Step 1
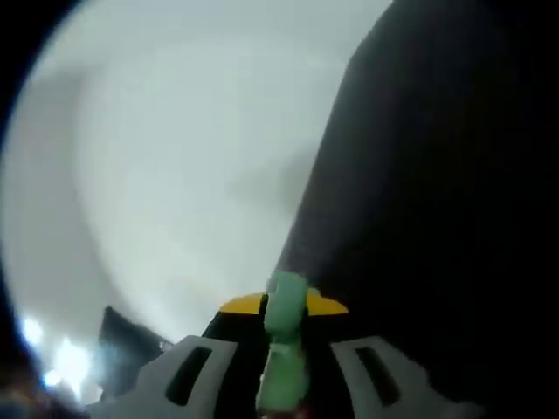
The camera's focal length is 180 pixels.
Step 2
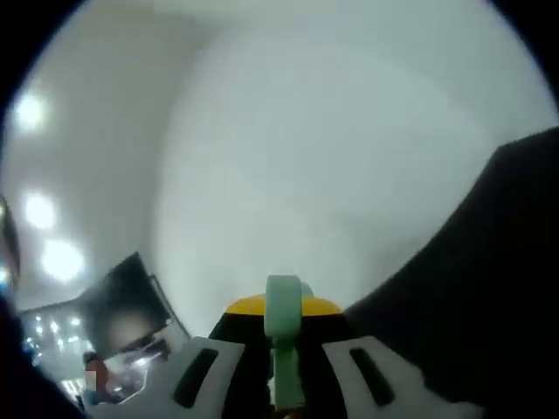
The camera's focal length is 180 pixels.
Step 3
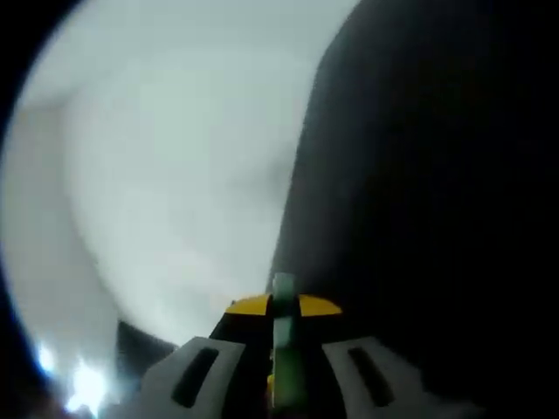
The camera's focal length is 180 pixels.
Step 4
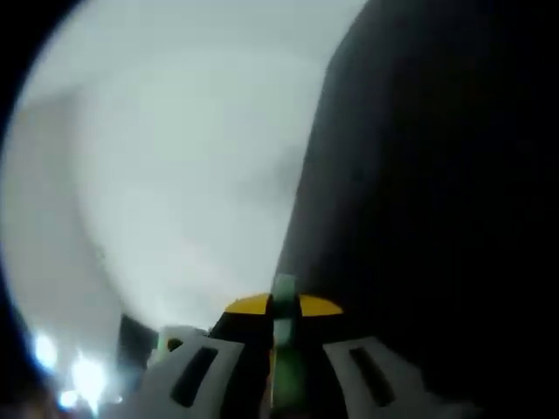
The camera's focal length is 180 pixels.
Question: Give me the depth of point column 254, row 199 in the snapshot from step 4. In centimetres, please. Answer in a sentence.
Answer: The distance from the camera to point column 254, row 199 in the snapshot from step 4 is 71.7cm.

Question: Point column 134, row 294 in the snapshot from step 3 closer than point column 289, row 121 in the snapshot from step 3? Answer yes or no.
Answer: No.

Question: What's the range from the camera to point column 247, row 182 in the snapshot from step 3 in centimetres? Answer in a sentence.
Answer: The distance from the camera to point column 247, row 182 in the snapshot from step 3 is 67.4cm.

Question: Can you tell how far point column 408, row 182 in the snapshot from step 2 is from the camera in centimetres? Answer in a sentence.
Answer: Point column 408, row 182 in the snapshot from step 2 appears at a camera distance of 41.5cm.

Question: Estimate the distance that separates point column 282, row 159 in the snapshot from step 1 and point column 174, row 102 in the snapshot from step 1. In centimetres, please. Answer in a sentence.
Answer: The Euclidean distance from point column 282, row 159 in the snapshot from step 1 to point column 174, row 102 in the snapshot from step 1 measures 44.6cm.

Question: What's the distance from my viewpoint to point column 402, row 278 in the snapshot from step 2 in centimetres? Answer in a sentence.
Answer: Seen from the camera, point column 402, row 278 in the snapshot from step 2 lies at a depth of 38.6cm.

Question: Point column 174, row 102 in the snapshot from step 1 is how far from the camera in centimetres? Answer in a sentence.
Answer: Looking through the camera, point column 174, row 102 in the snapshot from step 1 is about 49.3cm away.

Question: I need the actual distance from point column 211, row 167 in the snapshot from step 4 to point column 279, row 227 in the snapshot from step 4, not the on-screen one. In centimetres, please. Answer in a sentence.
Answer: Taking depth into account, point column 211, row 167 in the snapshot from step 4 and point column 279, row 227 in the snapshot from step 4 are 37.1cm apart.

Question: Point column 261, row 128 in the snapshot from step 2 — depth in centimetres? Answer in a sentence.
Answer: The distance from the camera to point column 261, row 128 in the snapshot from step 2 is 64.8cm.

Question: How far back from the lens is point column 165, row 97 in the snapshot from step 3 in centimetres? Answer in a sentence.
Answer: The image puts point column 165, row 97 in the snapshot from step 3 at a depth of 49.4cm.

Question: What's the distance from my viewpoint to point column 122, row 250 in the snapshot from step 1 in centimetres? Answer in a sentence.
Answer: Seen from the camera, point column 122, row 250 in the snapshot from step 1 lies at a depth of 89.2cm.

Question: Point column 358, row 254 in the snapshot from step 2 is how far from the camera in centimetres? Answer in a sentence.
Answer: Point column 358, row 254 in the snapshot from step 2 appears at a camera distance of 53.5cm.

